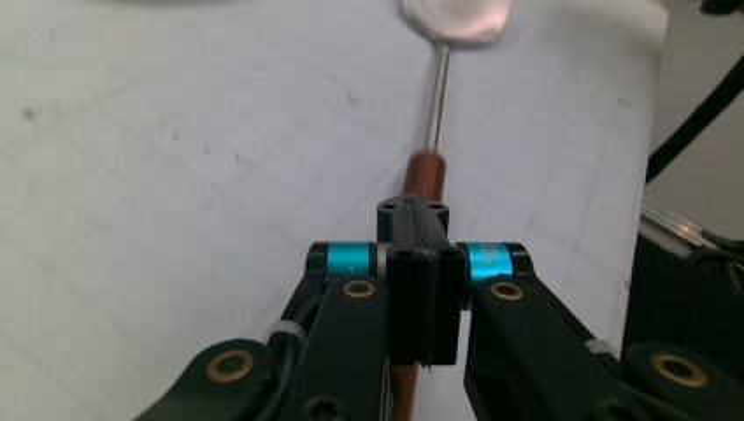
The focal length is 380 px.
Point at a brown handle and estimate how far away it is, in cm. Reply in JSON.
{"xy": [425, 172], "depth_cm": 17.6}
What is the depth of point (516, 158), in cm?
21.0
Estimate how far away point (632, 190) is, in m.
0.21
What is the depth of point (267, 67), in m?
0.21
